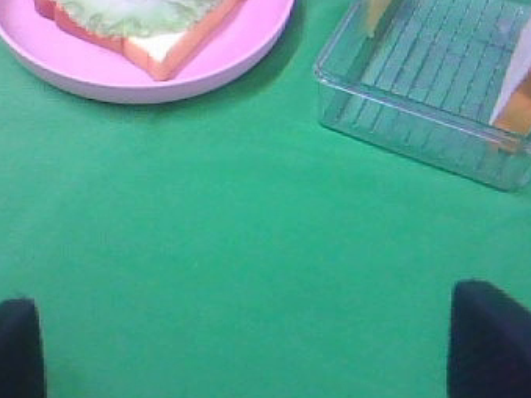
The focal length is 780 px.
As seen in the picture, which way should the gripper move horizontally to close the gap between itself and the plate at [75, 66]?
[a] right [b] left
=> [b]
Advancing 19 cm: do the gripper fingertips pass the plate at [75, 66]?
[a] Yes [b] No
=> [b]
